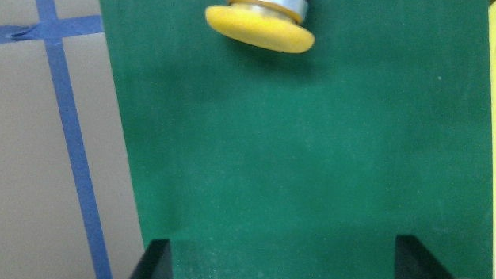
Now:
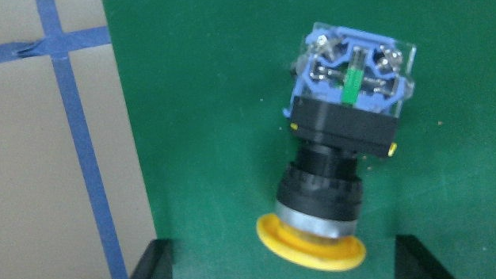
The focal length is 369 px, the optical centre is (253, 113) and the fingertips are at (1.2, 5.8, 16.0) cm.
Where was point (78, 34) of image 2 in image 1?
[72, 21]
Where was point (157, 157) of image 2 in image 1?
[142, 132]
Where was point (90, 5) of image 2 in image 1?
out of view
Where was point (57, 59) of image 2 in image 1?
[50, 44]
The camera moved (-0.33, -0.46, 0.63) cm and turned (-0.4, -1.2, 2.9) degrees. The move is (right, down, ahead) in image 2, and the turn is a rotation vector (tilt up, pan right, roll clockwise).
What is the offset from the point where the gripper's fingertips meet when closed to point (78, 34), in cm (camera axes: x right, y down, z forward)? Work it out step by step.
Same point in image 1: (72, 21)
Lens distortion: small
Without the rotation = (72, 21) rotated by (0.4, 1.2, -2.9) degrees = (77, 28)
Shift in y = 28 - 34 = -6 px, too small to triangulate
Depth by eye ≈ 20.3 cm
Right of the camera = (x - centre x) × depth / focal length = (78 - 253) × 20.3 / 369 = -9.6 cm
Down from the camera = (y - centre y) × depth / focal length = (34 - 113) × 20.3 / 369 = -4.3 cm
Offset = (right, down, depth) - fingertips = (-9.6, -4.3, 20.3) - (1.2, 5.8, 16.0) = (-10.8, -10.1, 4.3) cm
Between the fingers? no
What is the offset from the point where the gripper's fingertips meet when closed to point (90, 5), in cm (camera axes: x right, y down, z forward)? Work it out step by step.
Same point in image 1: out of view, so can't triangulate
Depth by eye ≈ 20.1 cm
Right of the camera = (x - centre x) × depth / focal length = (90 - 253) × 20.1 / 369 = -8.9 cm
Down from the camera = (y - centre y) × depth / focal length = (5 - 113) × 20.1 / 369 = -5.9 cm
Offset = (right, down, depth) - fingertips = (-8.9, -5.9, 20.1) - (1.2, 5.8, 16.0) = (-10.1, -11.7, 4.1) cm
Between the fingers? no
